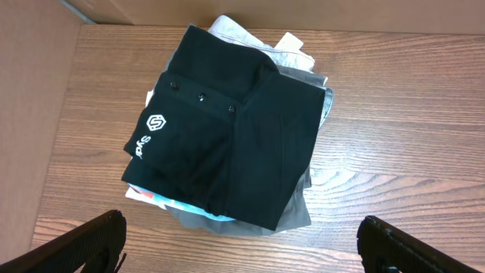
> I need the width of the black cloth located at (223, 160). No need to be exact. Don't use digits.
twenty-one centimetres
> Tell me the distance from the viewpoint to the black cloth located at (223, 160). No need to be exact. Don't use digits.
twenty-nine centimetres
